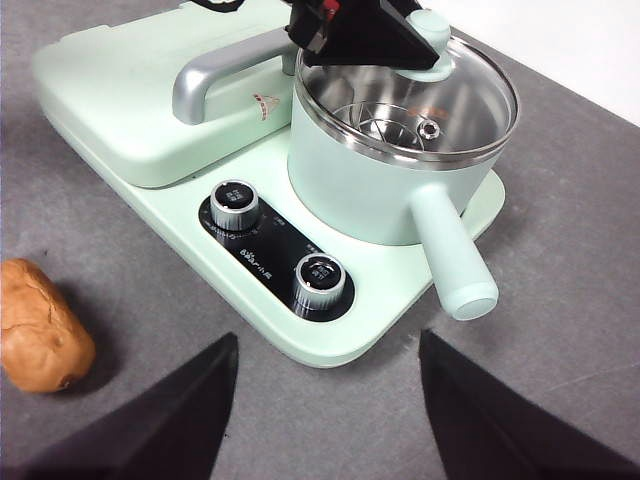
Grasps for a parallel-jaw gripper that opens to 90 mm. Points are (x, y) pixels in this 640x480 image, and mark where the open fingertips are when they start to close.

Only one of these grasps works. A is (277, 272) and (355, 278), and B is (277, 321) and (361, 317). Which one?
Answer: A

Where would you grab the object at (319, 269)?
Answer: [[278, 275], [356, 296]]

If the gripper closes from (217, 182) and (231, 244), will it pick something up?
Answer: Yes

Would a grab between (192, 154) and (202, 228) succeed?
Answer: No

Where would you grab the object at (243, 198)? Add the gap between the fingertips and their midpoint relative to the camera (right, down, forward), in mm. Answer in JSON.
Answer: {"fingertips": [[202, 220], [264, 203]], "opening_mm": 48, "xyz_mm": [-68, -20, 329]}

